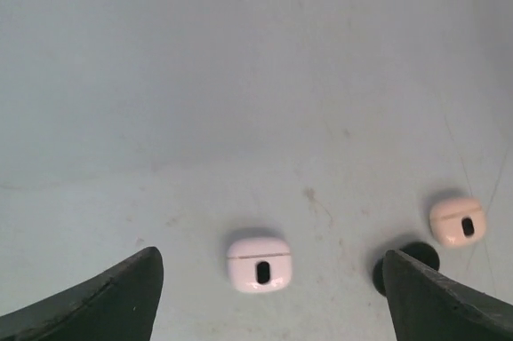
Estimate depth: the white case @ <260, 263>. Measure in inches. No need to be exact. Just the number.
12

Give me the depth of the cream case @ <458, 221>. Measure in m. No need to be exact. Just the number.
0.35

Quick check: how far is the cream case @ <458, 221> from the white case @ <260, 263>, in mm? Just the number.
189

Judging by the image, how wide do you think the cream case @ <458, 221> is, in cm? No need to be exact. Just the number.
5

